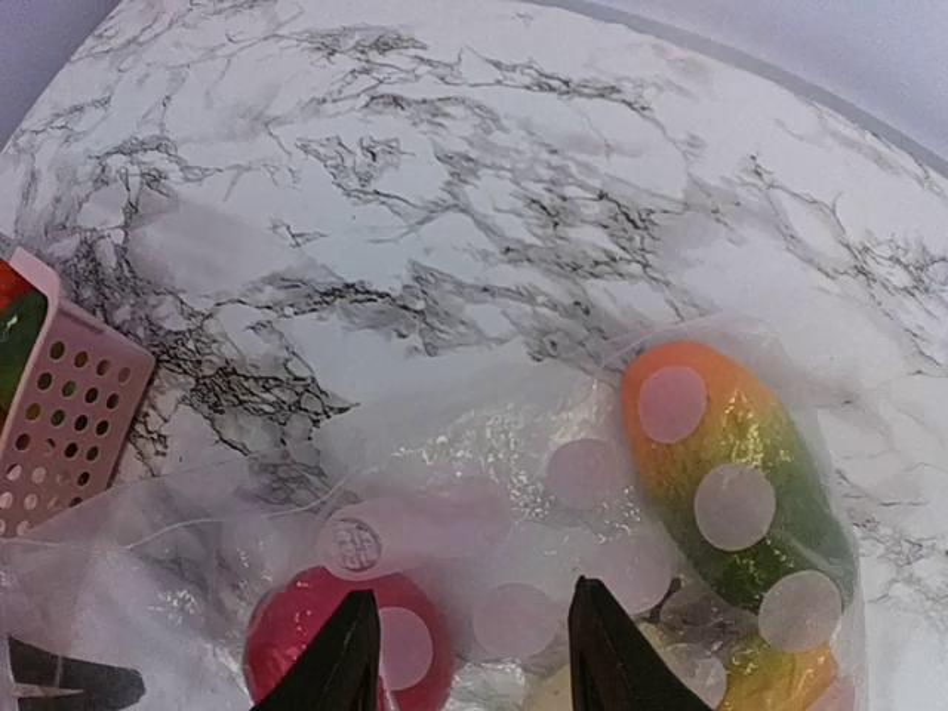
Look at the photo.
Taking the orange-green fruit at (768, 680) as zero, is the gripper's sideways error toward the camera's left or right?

left

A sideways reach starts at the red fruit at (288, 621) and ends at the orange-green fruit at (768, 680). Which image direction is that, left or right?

right

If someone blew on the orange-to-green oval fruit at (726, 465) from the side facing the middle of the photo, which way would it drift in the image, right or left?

right

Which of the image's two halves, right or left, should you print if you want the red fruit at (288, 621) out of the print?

right

